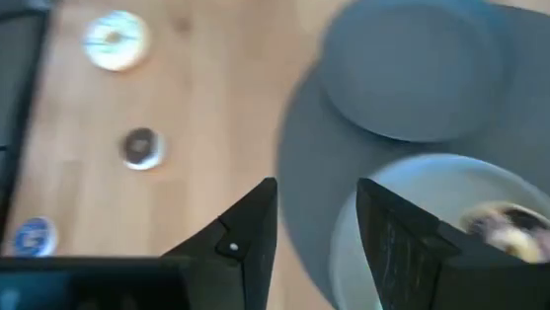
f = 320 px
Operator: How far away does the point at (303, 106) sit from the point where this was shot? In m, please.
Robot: around 0.357 meters
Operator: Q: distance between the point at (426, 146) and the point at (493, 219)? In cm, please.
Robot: around 8.8 centimeters
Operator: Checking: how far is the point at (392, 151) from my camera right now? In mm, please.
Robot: around 319 millimeters
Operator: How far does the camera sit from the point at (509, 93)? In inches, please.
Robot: around 11.7 inches
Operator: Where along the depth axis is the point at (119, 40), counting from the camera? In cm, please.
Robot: around 41.2 centimeters
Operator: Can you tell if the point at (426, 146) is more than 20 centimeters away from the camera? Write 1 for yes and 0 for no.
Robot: 1
